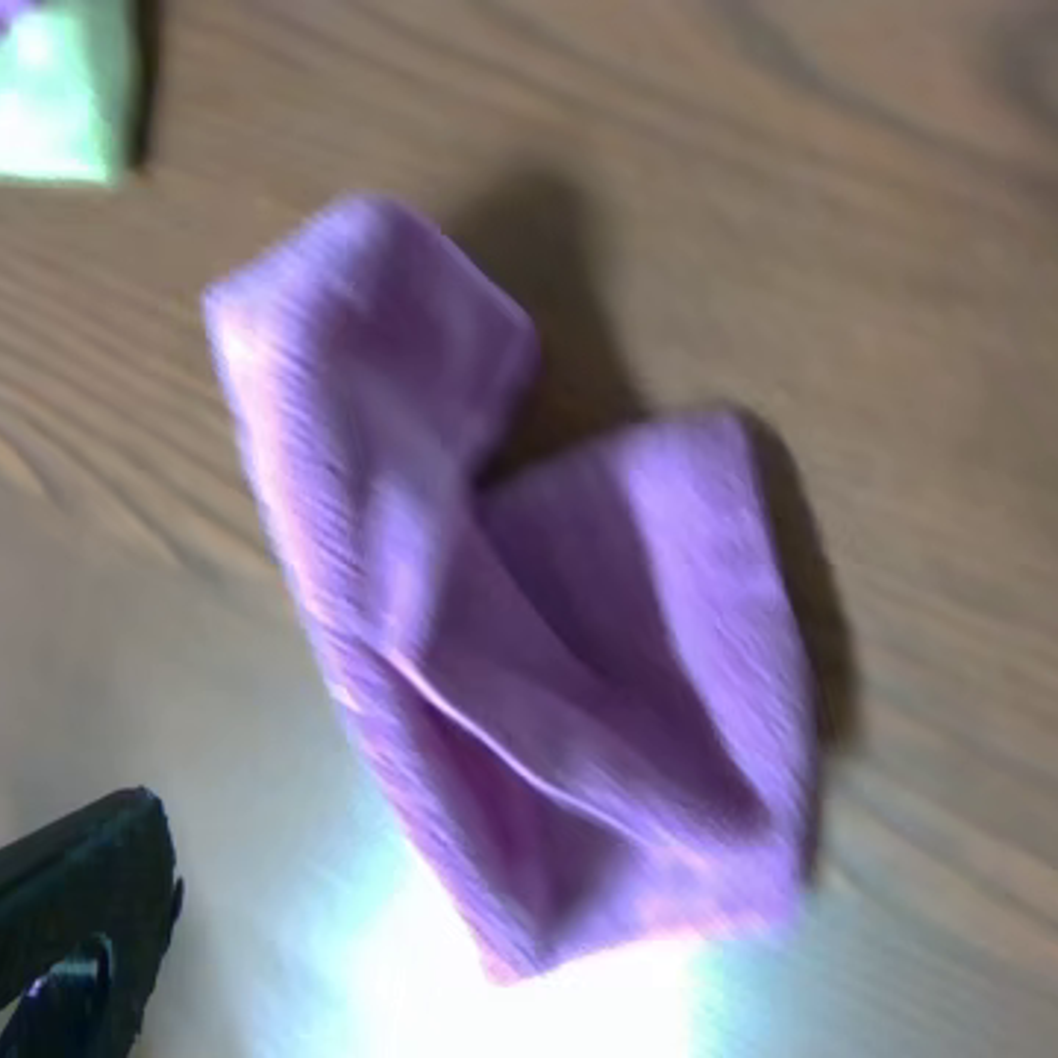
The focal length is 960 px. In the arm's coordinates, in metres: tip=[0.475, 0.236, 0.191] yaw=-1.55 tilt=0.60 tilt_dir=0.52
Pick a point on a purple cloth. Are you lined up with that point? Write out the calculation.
Purple cloth: pixel (548, 615)
Where the gripper would land if lowered vertically: (832, 703)
Error right in the image ≈ -0.086 m
Error up in the image ≈ 0.025 m
Image right, in the arm's axes = (cos(yaw), sin(yaw)) = (cos(-1.55), sin(-1.55)) = (0.021, -1.000)
Image up, in the arm's axes = (-sin(yaw), cos(yaw)) = (1.000, 0.021)
Move = error right × image right + error up × image up = -0.086 × (0.021, -1.000) + 0.025 × (1.000, 0.021) = (0.023, 0.087) m
Target = tip + move = (0.475, 0.236) + (0.023, 0.087) = (0.498, 0.323) m
Length of the move = √(0.023² + 0.087²) = 0.090 m
Lined up (within 0.02 m)? 0.090 ≥ 0.02, so no
